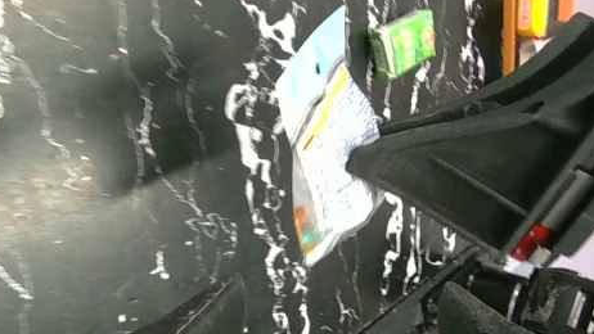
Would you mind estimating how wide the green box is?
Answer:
35 mm.
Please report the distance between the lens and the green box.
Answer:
352 mm.
